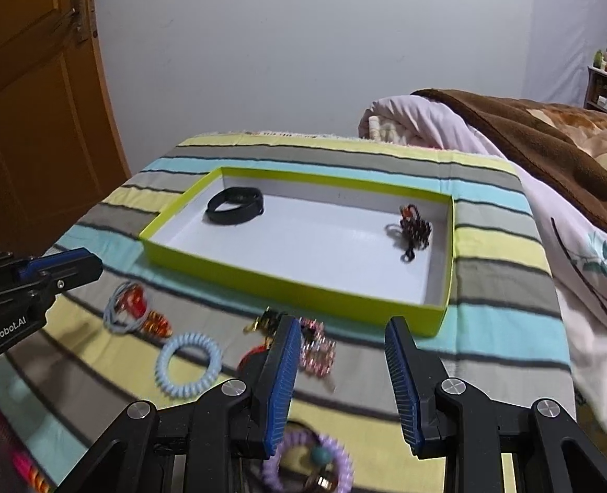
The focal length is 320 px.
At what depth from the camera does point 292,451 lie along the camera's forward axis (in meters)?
0.163

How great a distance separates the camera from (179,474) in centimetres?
14.9

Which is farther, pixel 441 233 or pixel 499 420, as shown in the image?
pixel 441 233

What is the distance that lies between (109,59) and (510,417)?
1.550 meters

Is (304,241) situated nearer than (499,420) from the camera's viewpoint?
No

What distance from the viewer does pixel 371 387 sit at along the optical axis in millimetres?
191

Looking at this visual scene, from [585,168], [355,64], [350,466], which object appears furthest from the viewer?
[355,64]

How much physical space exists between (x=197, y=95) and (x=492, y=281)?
1.322 metres

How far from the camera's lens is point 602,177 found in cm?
40.1

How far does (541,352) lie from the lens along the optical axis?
181 mm

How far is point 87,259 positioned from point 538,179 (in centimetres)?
66.3

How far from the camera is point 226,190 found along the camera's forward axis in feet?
1.210

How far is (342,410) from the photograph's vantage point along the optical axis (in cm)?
18.1

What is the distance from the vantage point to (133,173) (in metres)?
1.356

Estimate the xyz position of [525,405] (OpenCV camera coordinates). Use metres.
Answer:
(0.142, 0.106, 0.154)

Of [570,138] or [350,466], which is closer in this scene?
[350,466]

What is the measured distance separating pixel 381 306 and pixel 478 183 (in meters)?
0.260

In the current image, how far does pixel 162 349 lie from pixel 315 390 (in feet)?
0.387

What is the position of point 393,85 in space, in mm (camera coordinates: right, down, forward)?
(397, -738, 1298)

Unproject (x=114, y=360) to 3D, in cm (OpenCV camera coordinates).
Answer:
(-15.7, 9.1, 21.9)

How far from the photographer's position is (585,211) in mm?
385

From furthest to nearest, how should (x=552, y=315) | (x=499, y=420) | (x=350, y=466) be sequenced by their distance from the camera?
(x=552, y=315) → (x=350, y=466) → (x=499, y=420)

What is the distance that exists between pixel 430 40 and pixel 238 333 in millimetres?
1509
